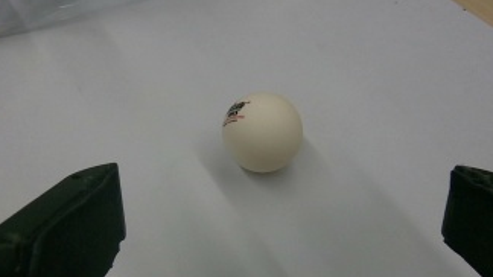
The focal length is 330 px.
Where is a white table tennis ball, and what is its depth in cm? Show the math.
Location: (260, 125)
Endpoints: (222, 133), (302, 133)
Apparent size = 302 - 222 = 80 px
True size ≈ 3.7 cm
Depth = focal length * true size / apparent size = 330 * 3.7 / 80 = 15.3 cm
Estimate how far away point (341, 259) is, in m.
0.154
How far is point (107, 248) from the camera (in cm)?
7.9
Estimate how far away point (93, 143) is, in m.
0.175
